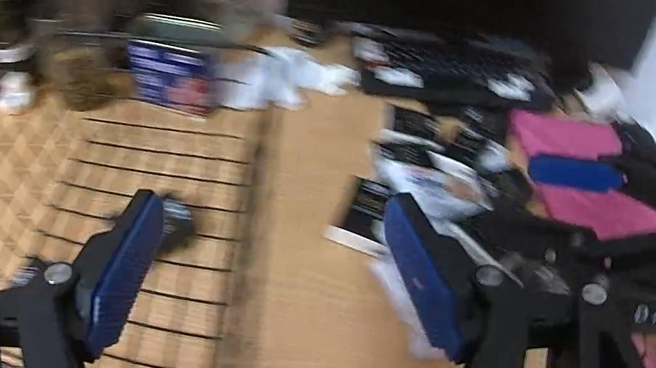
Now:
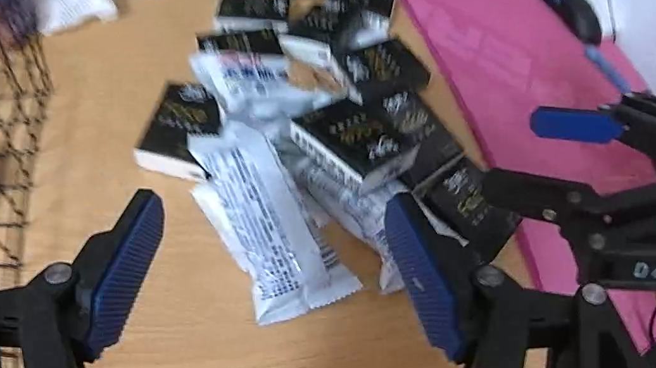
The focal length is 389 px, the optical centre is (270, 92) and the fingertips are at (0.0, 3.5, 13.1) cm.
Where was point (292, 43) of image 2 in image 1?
[444, 160]
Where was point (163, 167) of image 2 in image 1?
[351, 242]
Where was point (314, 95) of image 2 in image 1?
[465, 204]
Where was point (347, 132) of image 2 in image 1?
[490, 233]
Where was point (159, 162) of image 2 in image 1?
[349, 238]
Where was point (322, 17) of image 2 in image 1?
[466, 142]
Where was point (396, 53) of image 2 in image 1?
[516, 179]
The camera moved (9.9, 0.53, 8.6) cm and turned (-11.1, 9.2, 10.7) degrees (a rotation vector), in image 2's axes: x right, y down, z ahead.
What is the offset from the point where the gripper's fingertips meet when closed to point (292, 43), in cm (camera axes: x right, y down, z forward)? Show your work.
Same point in image 1: (444, 160)
Lens distortion: too large to triangulate
Estimated depth ≈ 29.9 cm
Right of the camera = (x - centre x) × depth / focal length = (292 - 270) × 29.9 / 389 = 1.7 cm
Down from the camera = (y - centre y) × depth / focal length = (43 - 92) × 29.9 / 389 = -3.8 cm
From the fingertips = (right, down, depth) - fingertips = (1.7, -3.8, 29.9) - (0.0, 3.5, 13.1) = (1.7, -7.3, 16.8) cm
Between the fingers? no
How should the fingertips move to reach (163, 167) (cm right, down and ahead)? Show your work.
Same point in image 1: (351, 242)
Lens distortion: too large to triangulate
Estimated depth ≈ 23.3 cm
Right of the camera ≈ -6.6 cm
Down from the camera ≈ 4.7 cm
From the fingertips = (right, down, depth) - fingertips = (-6.6, 4.7, 23.3) - (0.0, 3.5, 13.1) = (-6.6, 1.2, 10.2) cm
Between the fingers? no
